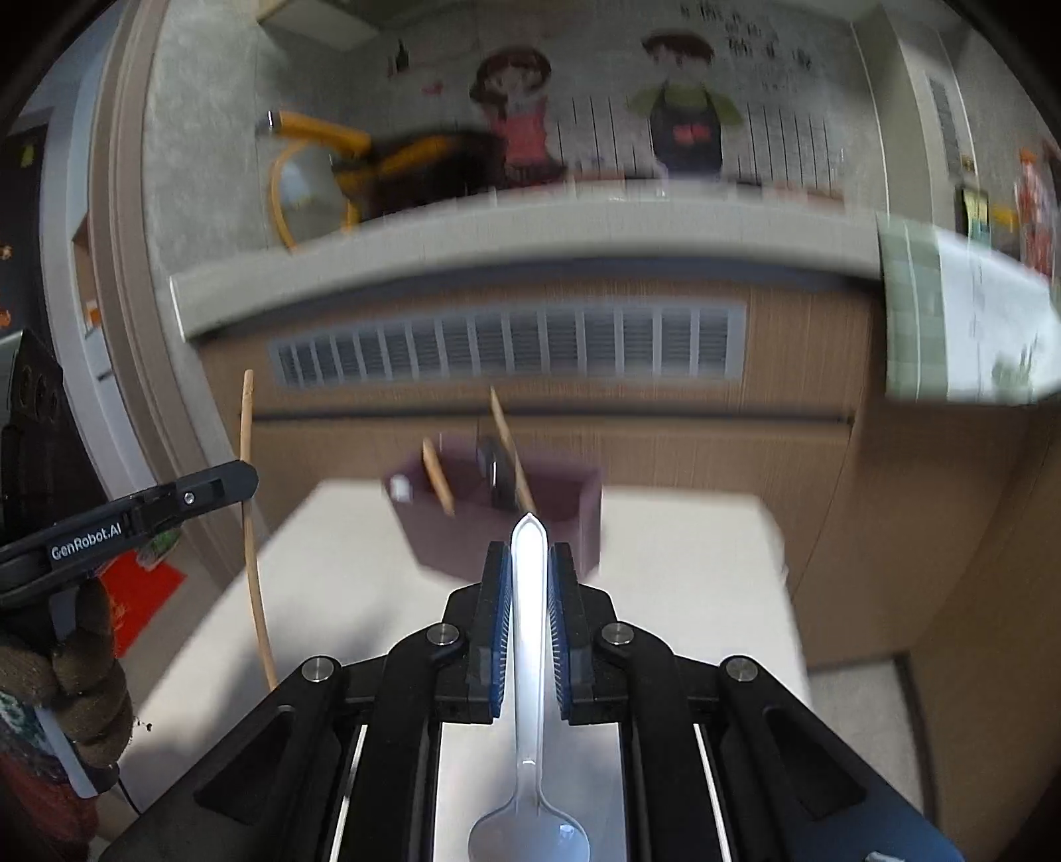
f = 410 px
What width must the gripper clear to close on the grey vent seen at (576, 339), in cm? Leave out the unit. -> 7.3
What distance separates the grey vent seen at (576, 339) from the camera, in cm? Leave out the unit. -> 39.1
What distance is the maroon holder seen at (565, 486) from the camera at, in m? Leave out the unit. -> 0.346
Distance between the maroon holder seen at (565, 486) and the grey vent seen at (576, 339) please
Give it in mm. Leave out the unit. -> 147
